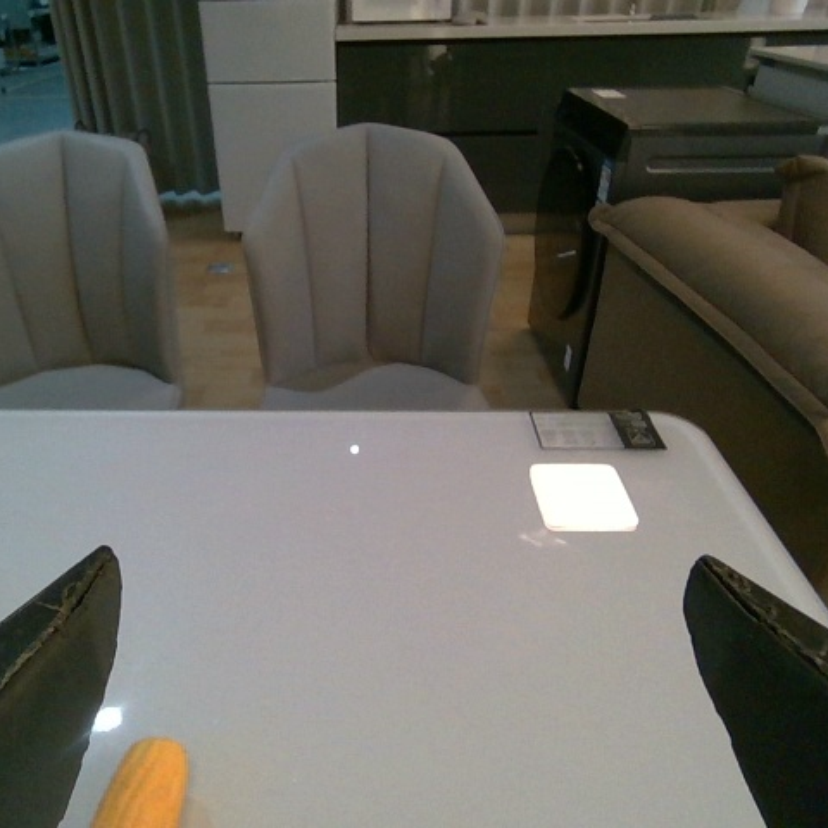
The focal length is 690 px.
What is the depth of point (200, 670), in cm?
50.8
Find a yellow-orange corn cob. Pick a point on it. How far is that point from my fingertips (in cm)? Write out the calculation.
Where the fingertips would meet: at (399, 576), depth ≈ 10.0 cm
Yellow-orange corn cob: at (138, 785), depth ≈ 38.2 cm
Forward = object depth - fingertip depth = 38.2 - 10.0 = 28.2 cm
Right of the fingertips ≈ -12.4 cm
Down from the fingertips ≈ 18.1 cm
Straight-line distance = √(forward² + right² + down²) = √(28.2² + (-12.4)² + 18.1²) = 35.7 cm
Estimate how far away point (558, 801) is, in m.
0.427
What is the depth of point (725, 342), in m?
1.170
